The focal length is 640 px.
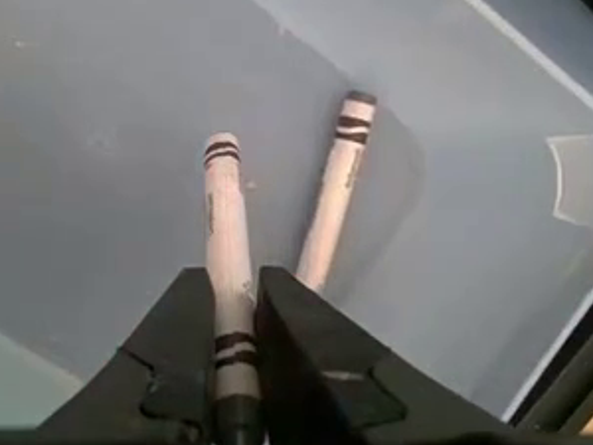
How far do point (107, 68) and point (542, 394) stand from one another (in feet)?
0.500

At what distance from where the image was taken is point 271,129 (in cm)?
17.6

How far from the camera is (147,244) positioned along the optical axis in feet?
0.556

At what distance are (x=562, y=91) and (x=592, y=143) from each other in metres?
0.015

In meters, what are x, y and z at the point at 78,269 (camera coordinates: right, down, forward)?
(-0.058, 0.013, 0.164)

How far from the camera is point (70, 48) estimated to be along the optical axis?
0.153m

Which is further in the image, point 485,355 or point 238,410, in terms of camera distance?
point 485,355

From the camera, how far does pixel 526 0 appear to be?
194mm

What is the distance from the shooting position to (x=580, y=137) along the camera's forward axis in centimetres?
14.5

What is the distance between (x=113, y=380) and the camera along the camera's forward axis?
0.064 metres

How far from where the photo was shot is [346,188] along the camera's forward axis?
18.0 centimetres

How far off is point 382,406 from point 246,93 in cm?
12.1

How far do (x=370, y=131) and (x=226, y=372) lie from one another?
11.1cm

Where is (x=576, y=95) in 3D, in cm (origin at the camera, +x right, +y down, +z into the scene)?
(5.3, -2.5, 13.4)

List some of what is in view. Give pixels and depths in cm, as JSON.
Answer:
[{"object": "grey crayon", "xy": [228, 256], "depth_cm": 11.5}]

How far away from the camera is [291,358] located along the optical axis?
0.080 m

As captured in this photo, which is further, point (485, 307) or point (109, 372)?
point (485, 307)

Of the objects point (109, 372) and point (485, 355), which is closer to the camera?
point (109, 372)
